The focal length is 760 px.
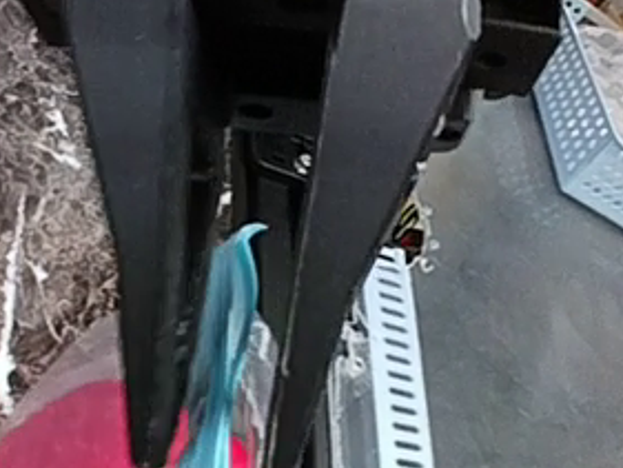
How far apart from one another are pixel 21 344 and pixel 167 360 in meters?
0.234

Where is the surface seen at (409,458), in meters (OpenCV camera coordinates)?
(0.055, 0.121, 0.402)

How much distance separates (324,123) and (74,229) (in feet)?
0.953

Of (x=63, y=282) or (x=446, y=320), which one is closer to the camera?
(x=63, y=282)

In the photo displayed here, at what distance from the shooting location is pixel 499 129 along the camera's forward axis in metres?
0.689

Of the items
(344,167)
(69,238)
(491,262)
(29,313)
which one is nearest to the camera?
(344,167)

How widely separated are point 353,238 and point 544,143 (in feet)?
2.175

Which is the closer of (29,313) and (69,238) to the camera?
(29,313)

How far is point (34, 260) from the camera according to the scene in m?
0.347

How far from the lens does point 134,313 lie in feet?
0.361

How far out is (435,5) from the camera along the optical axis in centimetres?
10.6

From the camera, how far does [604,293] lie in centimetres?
62.3

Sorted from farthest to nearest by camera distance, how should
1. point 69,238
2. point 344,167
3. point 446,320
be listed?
point 446,320 → point 69,238 → point 344,167

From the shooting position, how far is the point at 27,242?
35.1 cm

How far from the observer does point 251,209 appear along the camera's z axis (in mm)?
457

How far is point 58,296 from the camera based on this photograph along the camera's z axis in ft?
1.126

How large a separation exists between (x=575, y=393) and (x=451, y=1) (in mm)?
472

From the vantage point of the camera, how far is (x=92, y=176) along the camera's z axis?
1.298 feet

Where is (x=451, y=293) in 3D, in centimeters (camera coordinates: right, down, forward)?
(9.4, 3.9, 50.3)

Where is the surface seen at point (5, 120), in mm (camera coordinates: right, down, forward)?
(-164, -62, 385)

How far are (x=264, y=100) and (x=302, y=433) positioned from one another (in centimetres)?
7.0

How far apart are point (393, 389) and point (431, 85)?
1.102 feet

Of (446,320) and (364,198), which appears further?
(446,320)
